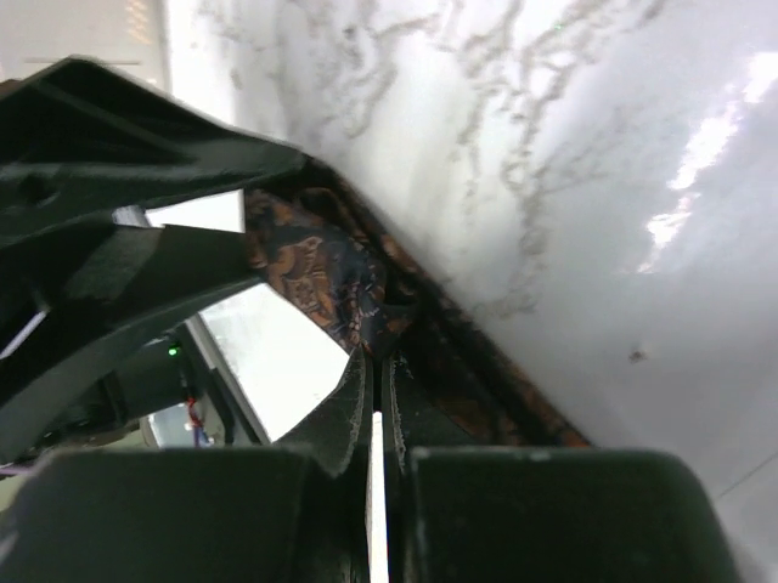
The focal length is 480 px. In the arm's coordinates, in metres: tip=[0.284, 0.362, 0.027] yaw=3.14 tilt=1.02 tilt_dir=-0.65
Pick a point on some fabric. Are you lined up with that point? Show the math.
Fabric: at (320, 248)
Spot straight below the gripper: (420, 344)
Gap right in the picture ≈ -0.028 m
Gap up in the picture ≈ 0.030 m
Picture right, in the arm's axes = (cos(yaw), sin(yaw)) = (cos(3.14), sin(3.14)) = (-1.000, 0.002)
Picture up, in the arm's axes = (-sin(yaw), cos(yaw)) = (-0.002, -1.000)
Move = gap right · picture right + gap up · picture up = -0.028 · (-1.000, 0.002) + 0.030 · (-0.002, -1.000) = (0.028, -0.030) m
Target = tip + move = (0.284, 0.362) + (0.028, -0.030) = (0.312, 0.332) m
Length of the move = √(0.028² + (-0.030)²) = 0.041 m
Lined up (within 0.02 m)? 0.041 ≥ 0.02, so no
